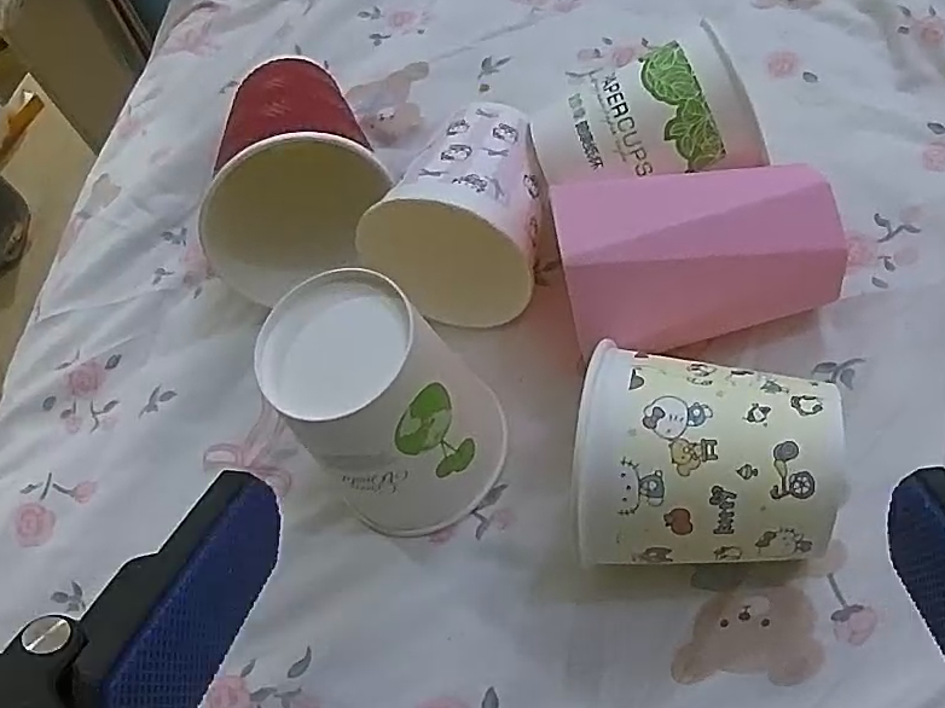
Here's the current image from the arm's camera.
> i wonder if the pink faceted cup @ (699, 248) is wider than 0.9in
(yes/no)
yes
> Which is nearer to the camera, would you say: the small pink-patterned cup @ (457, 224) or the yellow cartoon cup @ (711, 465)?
the yellow cartoon cup
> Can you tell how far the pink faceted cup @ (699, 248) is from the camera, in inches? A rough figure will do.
9in
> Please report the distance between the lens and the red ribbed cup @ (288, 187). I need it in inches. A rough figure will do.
11in
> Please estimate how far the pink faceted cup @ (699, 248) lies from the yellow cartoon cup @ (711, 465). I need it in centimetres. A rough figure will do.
8cm
